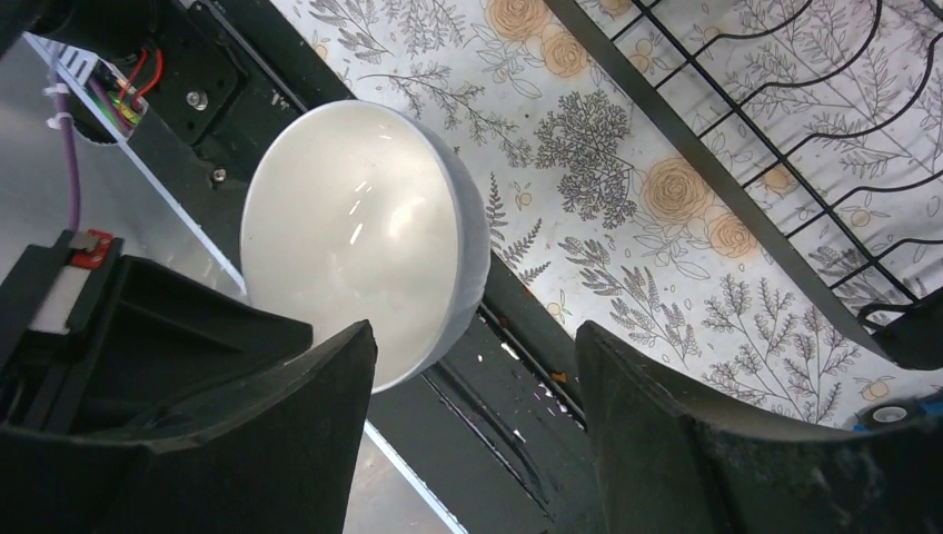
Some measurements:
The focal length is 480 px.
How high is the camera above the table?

30.9 cm

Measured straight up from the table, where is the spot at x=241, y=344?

14.7 cm

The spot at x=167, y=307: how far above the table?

16.1 cm

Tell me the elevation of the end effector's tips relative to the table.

16.8 cm

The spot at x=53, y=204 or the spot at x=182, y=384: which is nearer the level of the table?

the spot at x=53, y=204

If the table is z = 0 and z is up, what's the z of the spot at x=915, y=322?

3.1 cm

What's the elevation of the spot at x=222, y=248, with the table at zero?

0.0 cm

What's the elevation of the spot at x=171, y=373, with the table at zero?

17.8 cm

